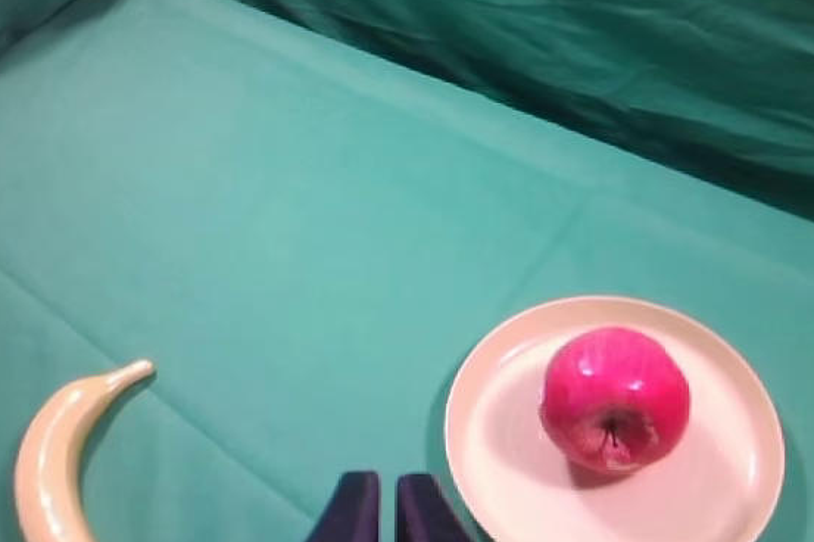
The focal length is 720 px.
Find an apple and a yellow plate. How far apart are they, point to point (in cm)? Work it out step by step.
Apple: pixel (617, 399), depth ≈ 37.2 cm
Yellow plate: pixel (677, 539), depth ≈ 39.9 cm
Gap in the image plane ≈ 8.9 cm
Depth gap = 39.9 − 37.2 = 2.7 cm
Total distance = √(gap in the image plane² + depth gap²) = √(8.9² + 2.7²) = 9.3 cm
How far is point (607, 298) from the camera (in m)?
0.483
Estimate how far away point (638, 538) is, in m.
0.403
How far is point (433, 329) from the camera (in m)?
0.502
